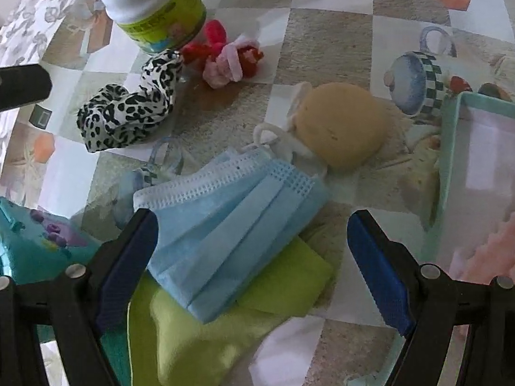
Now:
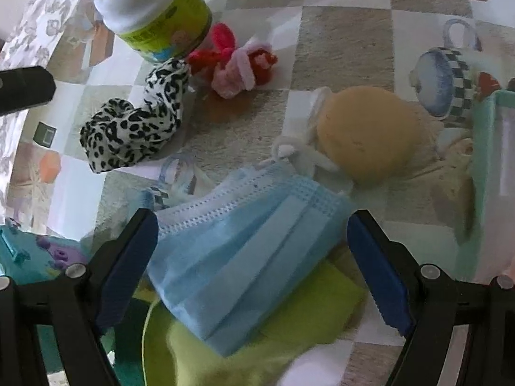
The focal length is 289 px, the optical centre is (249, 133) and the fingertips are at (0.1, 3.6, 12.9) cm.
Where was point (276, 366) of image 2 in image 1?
[252, 339]
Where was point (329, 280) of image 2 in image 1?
[302, 256]
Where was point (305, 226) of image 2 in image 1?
[280, 204]
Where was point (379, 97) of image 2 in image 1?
[355, 93]
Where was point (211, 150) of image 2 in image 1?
[198, 135]
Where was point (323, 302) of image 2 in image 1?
[296, 276]
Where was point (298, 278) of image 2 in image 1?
[272, 251]
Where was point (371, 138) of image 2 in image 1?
[345, 130]
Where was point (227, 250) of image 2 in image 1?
[209, 223]
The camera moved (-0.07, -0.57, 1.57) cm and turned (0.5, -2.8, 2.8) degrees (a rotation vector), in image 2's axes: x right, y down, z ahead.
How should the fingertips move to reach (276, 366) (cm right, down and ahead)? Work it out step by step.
Match in image 1: (252, 339)
Lens distortion: too large to triangulate
Estimated depth: about 11.2 cm
Right of the camera: about 1.4 cm
Down from the camera: about 12.0 cm
From the fingertips = (right, down, depth) - fingertips = (1.4, 12.0, 11.2) - (0.1, 3.6, 12.9) = (1.3, 8.4, -1.7) cm
Between the fingers? no
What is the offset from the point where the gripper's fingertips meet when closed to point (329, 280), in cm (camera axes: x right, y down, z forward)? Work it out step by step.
Match in image 1: (302, 256)
Lens distortion: too large to triangulate
Estimated depth: about 11.9 cm
Right of the camera: about 3.7 cm
Down from the camera: about 6.9 cm
From the fingertips = (right, down, depth) - fingertips = (3.7, 6.9, 11.9) - (0.1, 3.6, 12.9) = (3.6, 3.3, -1.0) cm
Between the fingers? no
